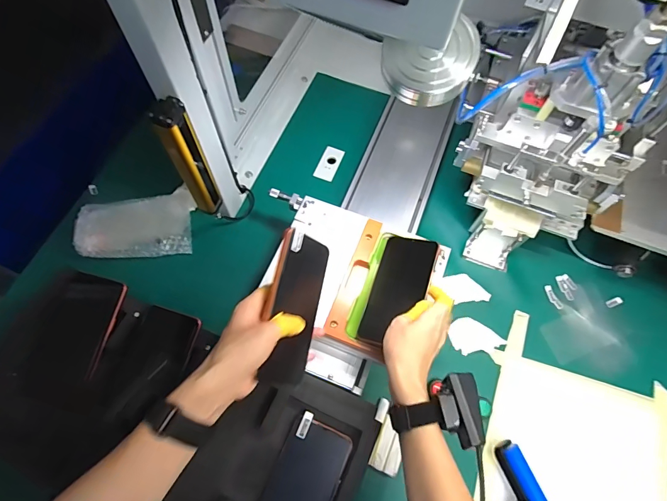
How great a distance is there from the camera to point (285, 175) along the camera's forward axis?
74.7 cm

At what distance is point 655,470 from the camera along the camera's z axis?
1.853 ft

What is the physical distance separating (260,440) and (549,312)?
507 millimetres

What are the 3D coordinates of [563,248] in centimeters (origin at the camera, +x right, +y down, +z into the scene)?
(41.1, -0.3, 68.8)

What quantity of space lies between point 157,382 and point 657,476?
69.9cm

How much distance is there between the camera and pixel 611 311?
65.7 centimetres

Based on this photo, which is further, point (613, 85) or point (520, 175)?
point (520, 175)

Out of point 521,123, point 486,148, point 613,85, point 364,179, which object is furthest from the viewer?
point 364,179

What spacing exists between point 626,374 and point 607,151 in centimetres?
38.5

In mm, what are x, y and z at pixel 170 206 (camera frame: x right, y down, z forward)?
(-291, -78, 688)

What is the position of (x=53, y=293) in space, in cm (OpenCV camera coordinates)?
(-37.3, 5.7, 51.1)

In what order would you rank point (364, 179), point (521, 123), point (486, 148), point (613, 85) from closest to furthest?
point (613, 85) → point (521, 123) → point (486, 148) → point (364, 179)

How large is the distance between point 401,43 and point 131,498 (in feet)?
1.38

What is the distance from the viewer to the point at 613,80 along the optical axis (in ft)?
1.31

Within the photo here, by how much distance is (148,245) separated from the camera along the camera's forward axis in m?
0.65

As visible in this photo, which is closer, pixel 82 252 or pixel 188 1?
pixel 188 1

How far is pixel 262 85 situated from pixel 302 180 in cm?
18.2

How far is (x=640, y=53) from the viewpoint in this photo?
0.38 m

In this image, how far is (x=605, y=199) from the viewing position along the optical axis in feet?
1.76

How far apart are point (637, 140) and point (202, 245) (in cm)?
69.6

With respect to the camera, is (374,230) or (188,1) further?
(374,230)

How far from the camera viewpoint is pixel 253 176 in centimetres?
74.5

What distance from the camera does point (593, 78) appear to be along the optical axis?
1.283ft
